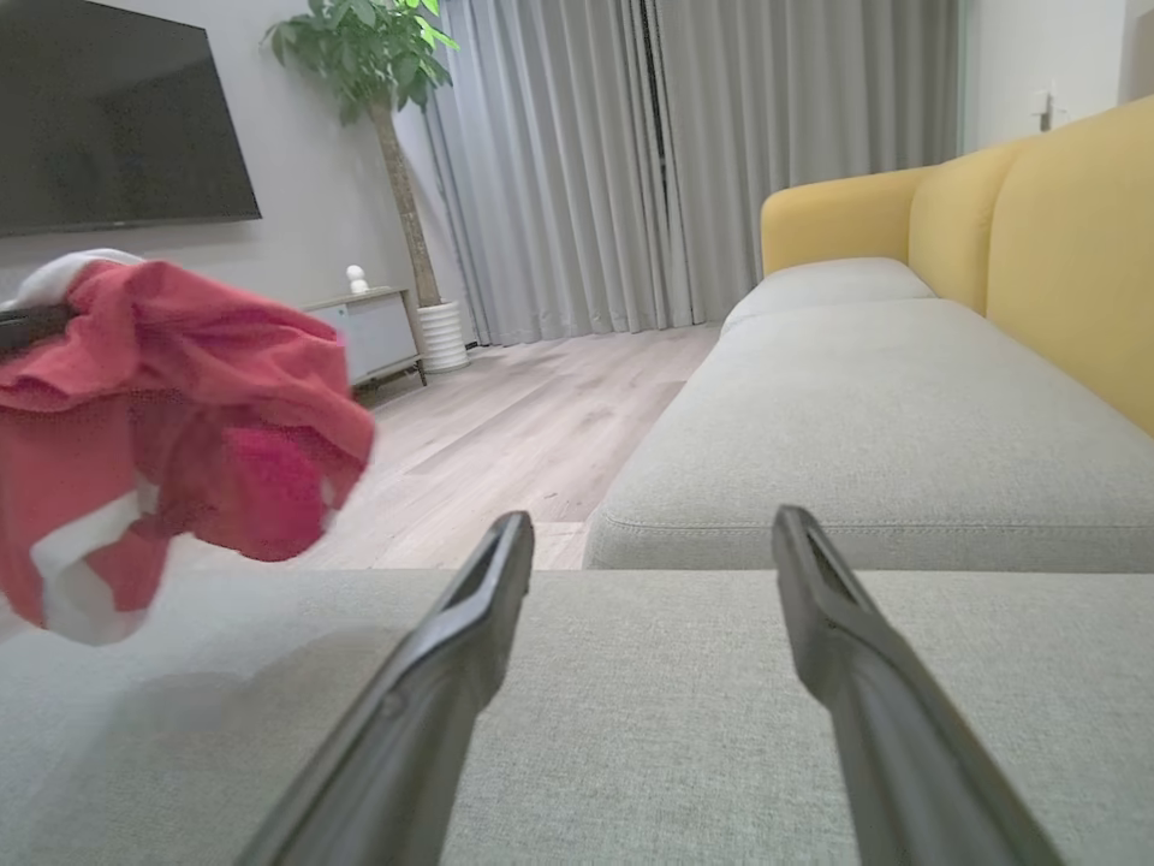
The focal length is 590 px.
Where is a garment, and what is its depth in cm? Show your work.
Pixel: (171, 425)
Opposite edges: (63, 258), (195, 534)
Apparent size = sqrt((195 - 63)^2 + (534 - 258)^2) = 306 px
Physical size: about 13.9 cm
Distance = focal length * physical size / apparent size = 590 * 13.9 / 306 = 26.8 cm
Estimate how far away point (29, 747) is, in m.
0.305
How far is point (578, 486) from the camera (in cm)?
152.9
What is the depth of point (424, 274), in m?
3.229
